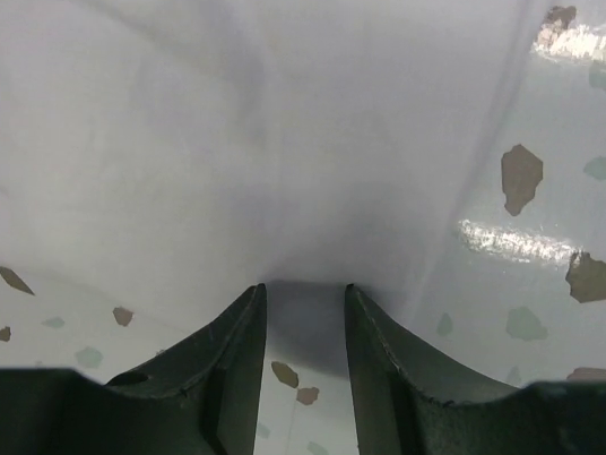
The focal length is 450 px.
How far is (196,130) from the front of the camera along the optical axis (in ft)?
0.494

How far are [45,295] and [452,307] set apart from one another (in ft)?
0.532

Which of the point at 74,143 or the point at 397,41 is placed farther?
the point at 74,143

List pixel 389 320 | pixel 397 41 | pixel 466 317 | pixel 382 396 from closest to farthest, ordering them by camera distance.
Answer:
pixel 382 396
pixel 389 320
pixel 397 41
pixel 466 317

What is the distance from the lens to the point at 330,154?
14.3 cm

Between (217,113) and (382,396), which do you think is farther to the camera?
(217,113)

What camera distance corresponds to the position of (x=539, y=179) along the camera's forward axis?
13.1 centimetres

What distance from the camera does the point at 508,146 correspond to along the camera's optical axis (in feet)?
0.426

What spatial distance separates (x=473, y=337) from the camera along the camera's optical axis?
0.496ft

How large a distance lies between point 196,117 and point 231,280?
5.9cm

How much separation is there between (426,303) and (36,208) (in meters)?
0.151

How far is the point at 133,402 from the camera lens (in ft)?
0.140

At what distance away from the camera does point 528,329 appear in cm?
14.6

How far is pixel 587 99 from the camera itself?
122 mm

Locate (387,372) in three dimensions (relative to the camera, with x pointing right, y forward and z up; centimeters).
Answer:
(1.5, 7.6, -2.5)

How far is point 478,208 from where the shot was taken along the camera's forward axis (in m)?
0.137

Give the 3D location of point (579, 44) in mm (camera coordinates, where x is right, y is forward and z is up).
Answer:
(74, 118, 49)

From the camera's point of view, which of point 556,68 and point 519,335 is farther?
point 519,335

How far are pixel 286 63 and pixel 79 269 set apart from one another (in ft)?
0.377

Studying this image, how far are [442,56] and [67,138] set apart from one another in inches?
5.13

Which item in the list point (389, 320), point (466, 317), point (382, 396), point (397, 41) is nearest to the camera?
point (382, 396)

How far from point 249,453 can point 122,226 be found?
3.89 inches

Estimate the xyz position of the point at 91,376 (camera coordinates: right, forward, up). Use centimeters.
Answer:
(-9.4, 19.4, -6.6)
